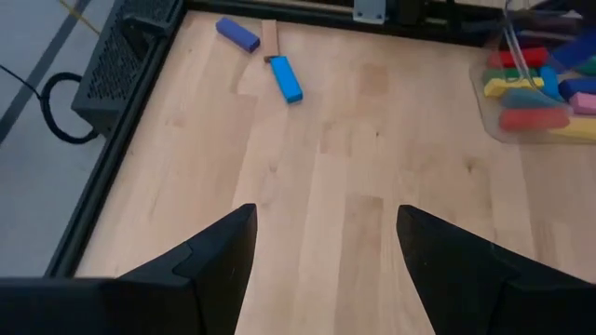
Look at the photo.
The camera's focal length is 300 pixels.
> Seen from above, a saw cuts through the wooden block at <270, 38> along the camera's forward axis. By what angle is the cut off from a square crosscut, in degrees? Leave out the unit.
84
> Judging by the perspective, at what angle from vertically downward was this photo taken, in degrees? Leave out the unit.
23
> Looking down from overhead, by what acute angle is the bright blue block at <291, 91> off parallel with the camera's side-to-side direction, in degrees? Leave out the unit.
69
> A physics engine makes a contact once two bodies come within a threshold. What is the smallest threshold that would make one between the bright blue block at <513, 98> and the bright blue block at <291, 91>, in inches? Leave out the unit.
11.6
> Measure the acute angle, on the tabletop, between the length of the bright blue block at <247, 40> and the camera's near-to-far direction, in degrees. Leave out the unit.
53
